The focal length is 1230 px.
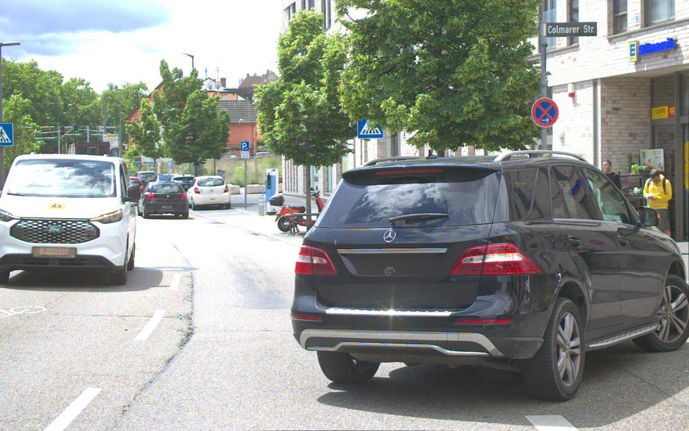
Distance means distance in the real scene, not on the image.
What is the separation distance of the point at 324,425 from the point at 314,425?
10cm

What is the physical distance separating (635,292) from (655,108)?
19.2m

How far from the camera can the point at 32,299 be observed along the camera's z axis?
1576 centimetres

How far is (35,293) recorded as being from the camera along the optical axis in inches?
657

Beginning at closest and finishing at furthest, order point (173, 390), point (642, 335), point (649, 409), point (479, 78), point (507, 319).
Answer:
point (507, 319) → point (649, 409) → point (173, 390) → point (642, 335) → point (479, 78)

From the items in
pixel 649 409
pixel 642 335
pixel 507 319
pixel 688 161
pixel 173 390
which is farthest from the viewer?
pixel 688 161

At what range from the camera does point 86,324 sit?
1339 cm

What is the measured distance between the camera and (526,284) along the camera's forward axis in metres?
7.99

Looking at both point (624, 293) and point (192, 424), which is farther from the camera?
point (624, 293)

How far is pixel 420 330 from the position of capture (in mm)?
7812

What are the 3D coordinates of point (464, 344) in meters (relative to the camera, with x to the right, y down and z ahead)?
(0.78, 0.85, 7.82)

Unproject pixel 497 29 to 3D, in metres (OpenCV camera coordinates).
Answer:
(2.28, -2.64, 18.04)

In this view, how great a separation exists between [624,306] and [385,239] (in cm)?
271

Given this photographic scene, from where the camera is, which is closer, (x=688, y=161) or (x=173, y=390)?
(x=173, y=390)

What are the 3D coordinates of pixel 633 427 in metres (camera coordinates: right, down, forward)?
(1.87, 1.38, 7.88)

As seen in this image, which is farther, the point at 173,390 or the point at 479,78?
the point at 479,78

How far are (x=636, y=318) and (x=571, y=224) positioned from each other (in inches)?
55.7

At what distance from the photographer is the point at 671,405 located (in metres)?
8.66

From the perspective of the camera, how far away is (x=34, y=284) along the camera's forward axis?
18016mm

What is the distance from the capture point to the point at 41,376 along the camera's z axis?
976 cm

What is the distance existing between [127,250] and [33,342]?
605cm

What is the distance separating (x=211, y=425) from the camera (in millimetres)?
8005

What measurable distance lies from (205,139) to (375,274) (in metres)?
52.6
